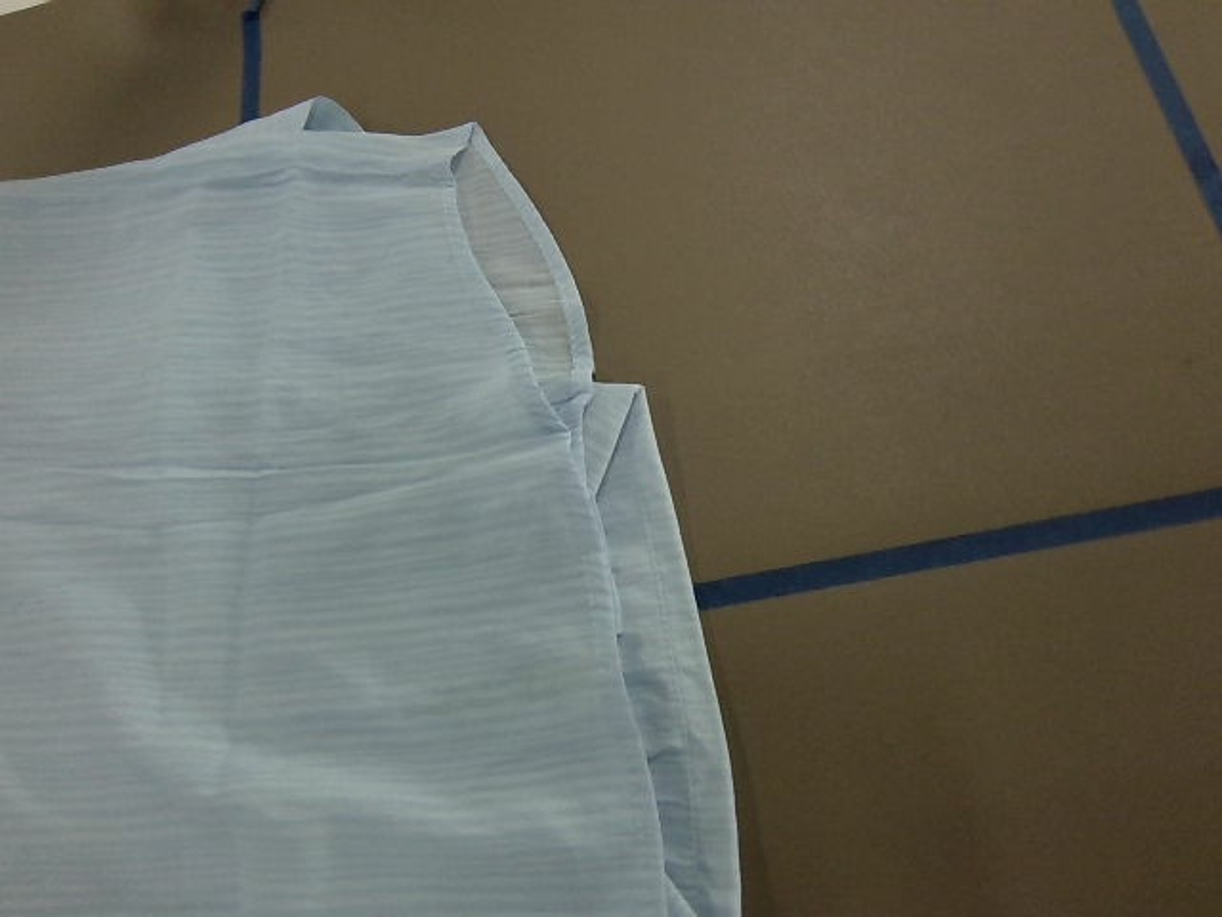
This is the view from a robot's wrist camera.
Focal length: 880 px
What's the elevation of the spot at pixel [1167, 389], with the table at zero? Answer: 0.0 centimeters
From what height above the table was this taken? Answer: 31.2 centimeters
